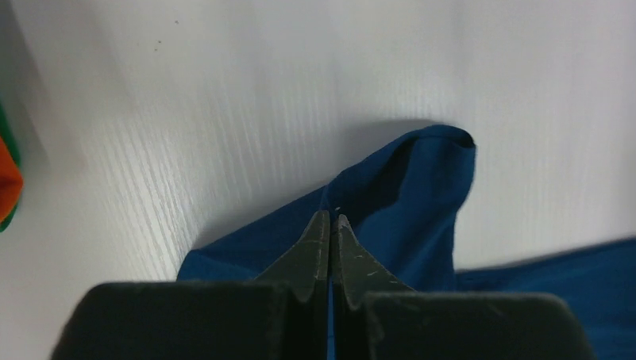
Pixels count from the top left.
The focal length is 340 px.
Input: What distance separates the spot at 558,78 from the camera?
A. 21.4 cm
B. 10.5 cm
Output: A.
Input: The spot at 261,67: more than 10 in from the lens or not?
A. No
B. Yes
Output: A.
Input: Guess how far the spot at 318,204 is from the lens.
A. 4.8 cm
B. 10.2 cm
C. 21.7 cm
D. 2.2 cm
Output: C.
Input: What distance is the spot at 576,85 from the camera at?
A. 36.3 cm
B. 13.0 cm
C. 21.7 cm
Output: C.
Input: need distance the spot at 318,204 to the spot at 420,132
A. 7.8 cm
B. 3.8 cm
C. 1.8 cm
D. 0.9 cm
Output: A.
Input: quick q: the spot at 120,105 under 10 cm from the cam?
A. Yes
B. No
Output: B.
